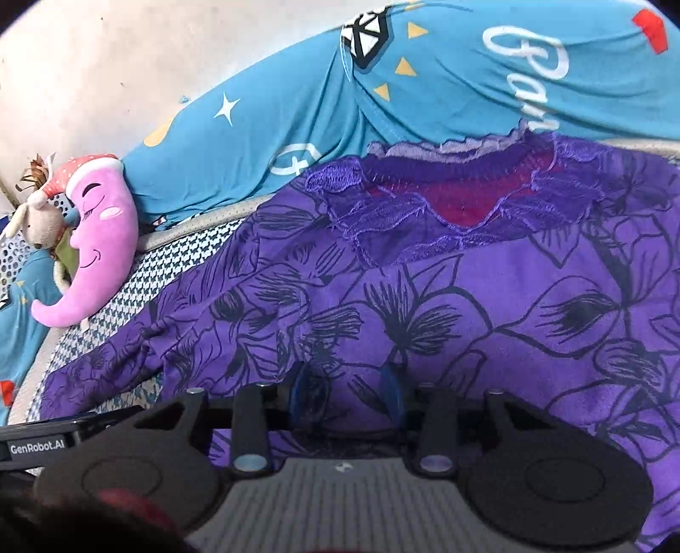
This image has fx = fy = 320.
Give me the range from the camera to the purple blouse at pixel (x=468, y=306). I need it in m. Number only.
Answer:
0.156
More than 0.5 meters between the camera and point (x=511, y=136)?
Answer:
no
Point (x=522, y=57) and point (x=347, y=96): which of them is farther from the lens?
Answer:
point (x=347, y=96)
